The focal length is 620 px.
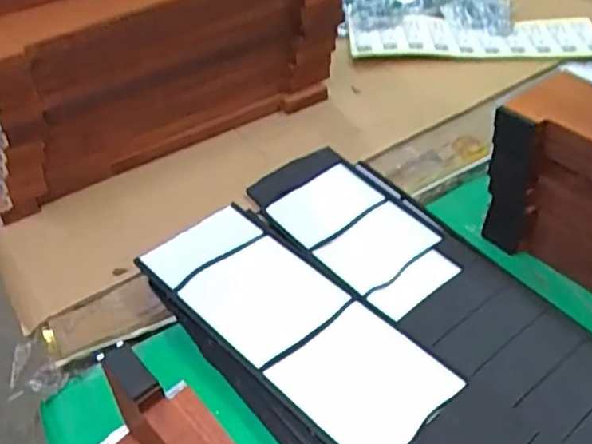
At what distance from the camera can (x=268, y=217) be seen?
536 mm

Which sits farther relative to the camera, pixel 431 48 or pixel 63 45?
pixel 431 48

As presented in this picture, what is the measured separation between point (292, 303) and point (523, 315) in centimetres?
16.7

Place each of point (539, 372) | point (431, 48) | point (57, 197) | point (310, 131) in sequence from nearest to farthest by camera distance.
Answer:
point (539, 372) < point (57, 197) < point (310, 131) < point (431, 48)

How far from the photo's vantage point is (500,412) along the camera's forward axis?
372 mm

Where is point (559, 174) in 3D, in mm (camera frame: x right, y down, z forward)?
(189, -34, 439)

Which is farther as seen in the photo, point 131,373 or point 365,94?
point 365,94

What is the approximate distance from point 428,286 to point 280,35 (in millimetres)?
321

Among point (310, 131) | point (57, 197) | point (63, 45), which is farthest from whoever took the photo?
point (310, 131)

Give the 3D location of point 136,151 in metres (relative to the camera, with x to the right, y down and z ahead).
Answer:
(-0.154, -0.068, 0.600)

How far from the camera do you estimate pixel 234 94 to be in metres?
0.638

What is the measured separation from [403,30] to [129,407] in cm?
57.2

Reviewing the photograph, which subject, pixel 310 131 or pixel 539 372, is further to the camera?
pixel 310 131

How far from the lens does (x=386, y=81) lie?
71.1cm

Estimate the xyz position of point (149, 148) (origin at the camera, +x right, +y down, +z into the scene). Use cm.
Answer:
(-14.4, -7.2, 61.2)

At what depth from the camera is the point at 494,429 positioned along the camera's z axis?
0.360 meters

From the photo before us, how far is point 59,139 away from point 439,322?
356mm

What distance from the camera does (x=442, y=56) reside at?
2.415 ft

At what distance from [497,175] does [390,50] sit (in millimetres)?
317

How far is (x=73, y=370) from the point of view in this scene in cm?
43.6

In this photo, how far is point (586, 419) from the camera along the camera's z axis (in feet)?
1.215

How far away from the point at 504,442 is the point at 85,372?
280 mm

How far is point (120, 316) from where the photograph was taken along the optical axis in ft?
1.580
